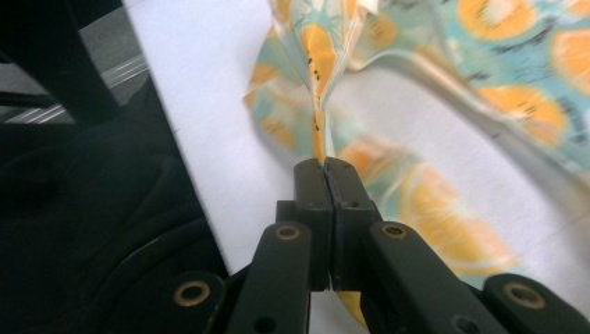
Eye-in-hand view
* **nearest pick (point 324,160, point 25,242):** point 324,160
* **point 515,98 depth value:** 16 cm
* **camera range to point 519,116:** 15 cm
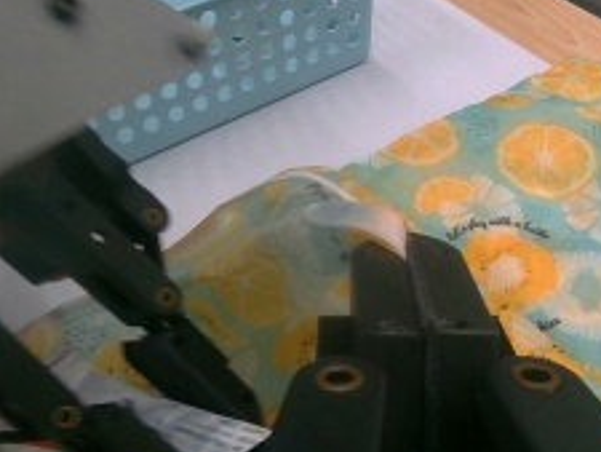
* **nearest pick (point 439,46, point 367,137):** point 367,137
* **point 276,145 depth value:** 34 cm
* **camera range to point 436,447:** 8 cm
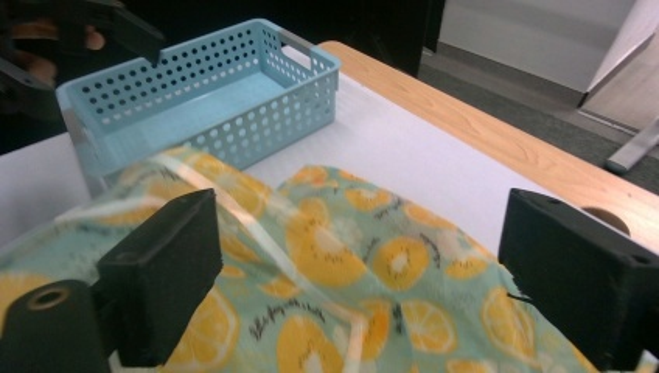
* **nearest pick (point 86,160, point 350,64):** point 86,160
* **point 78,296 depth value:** 6 cm
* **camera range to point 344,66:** 61 cm
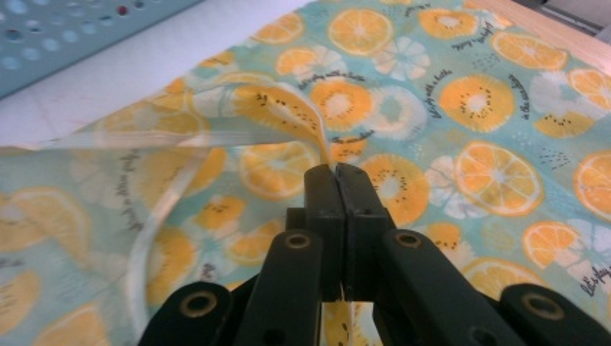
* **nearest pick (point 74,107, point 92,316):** point 92,316
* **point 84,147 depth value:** 20 cm
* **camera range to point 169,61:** 25 cm
